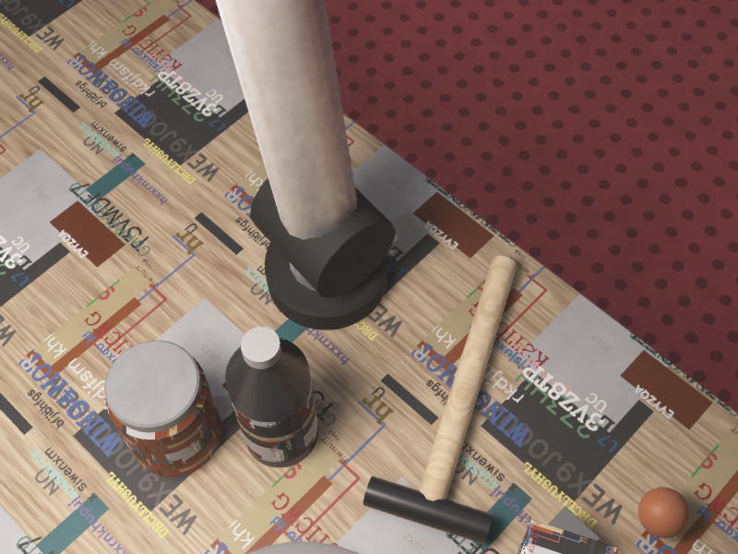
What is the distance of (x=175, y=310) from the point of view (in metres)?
1.018

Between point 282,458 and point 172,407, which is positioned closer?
point 172,407

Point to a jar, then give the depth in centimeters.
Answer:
[163, 408], 83.9 centimeters

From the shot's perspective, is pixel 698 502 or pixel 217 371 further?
pixel 217 371

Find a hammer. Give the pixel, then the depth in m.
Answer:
(453, 427), 0.927 m

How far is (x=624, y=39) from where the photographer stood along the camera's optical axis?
2.219 m

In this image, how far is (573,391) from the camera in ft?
3.185

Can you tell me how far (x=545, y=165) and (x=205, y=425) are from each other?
51.90 inches

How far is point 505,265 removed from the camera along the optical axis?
1.009 metres

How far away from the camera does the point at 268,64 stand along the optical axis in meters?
0.689

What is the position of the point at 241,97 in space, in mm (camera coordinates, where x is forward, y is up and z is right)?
(1149, 198, -141)

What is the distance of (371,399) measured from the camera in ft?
3.180

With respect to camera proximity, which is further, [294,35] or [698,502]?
[698,502]

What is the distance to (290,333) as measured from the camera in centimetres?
100.4

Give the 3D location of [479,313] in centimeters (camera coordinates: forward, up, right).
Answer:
(98.7, -3.5, 10.5)

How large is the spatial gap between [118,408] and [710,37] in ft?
5.819

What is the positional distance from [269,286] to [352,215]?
0.456ft

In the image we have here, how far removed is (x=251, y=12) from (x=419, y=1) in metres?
1.704

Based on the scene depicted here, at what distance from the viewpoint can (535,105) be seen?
2133mm
